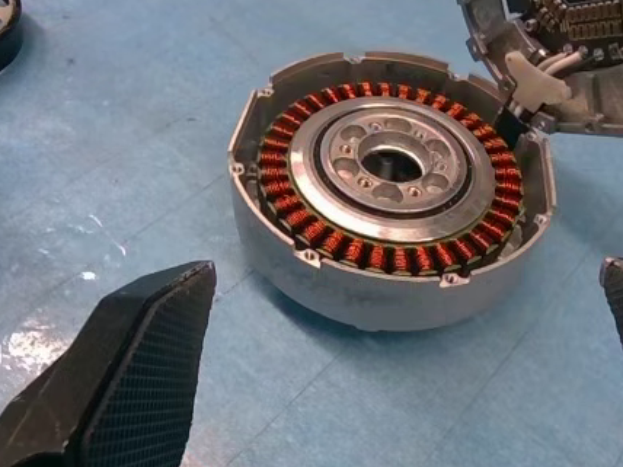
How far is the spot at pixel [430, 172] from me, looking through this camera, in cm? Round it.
18 centimetres

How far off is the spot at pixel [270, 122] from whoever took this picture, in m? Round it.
0.20 metres

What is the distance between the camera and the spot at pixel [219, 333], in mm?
179 millimetres

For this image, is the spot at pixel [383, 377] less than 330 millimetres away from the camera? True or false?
true

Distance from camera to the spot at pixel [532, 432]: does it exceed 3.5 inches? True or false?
true

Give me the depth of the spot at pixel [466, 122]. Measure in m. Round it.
0.20 metres

